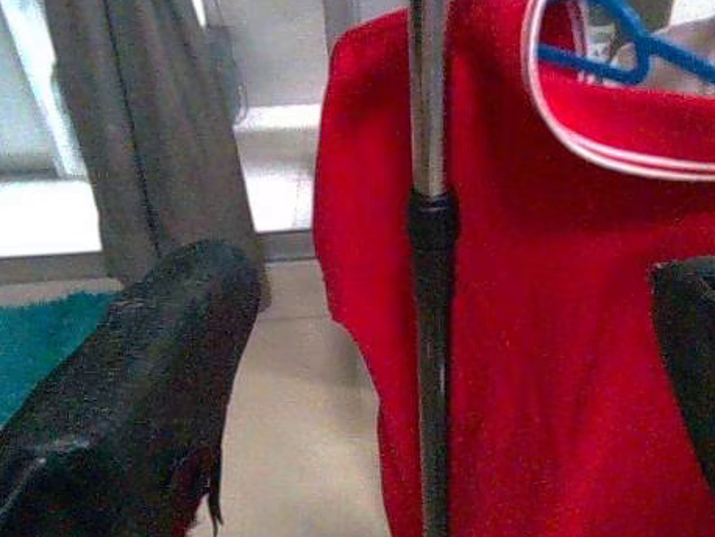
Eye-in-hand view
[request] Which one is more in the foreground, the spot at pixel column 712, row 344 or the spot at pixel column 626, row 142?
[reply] spot at pixel column 712, row 344
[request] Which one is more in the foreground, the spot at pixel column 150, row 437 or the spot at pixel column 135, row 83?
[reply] spot at pixel column 150, row 437
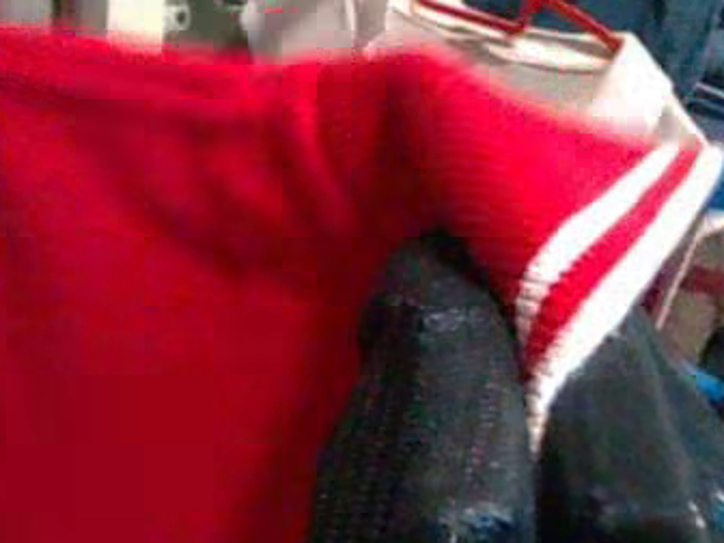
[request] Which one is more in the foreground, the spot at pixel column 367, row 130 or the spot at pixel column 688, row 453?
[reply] spot at pixel column 688, row 453
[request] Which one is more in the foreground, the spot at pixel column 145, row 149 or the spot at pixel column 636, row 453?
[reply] spot at pixel column 636, row 453
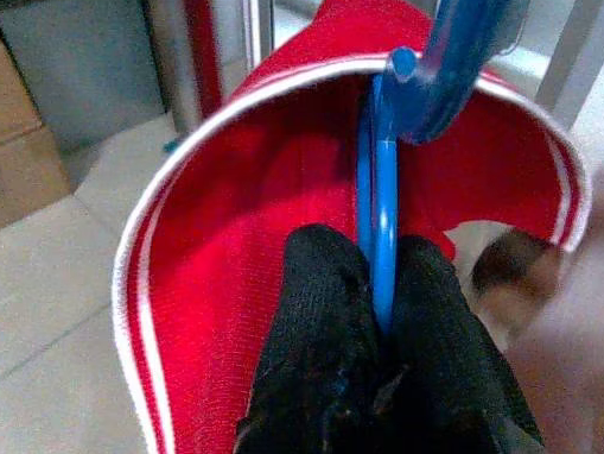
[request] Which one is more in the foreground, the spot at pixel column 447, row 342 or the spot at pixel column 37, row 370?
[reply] spot at pixel column 447, row 342
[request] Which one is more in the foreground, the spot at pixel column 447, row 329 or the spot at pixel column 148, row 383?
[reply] spot at pixel column 447, row 329
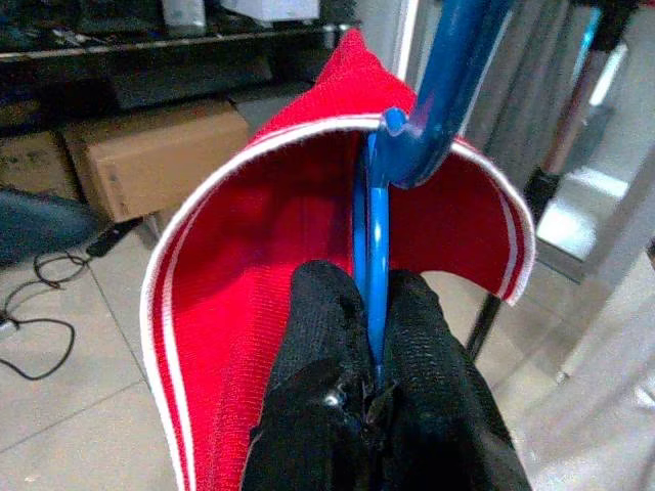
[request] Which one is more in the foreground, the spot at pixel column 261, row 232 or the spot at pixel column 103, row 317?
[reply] spot at pixel column 261, row 232
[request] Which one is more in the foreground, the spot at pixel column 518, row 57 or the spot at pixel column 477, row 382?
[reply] spot at pixel column 477, row 382
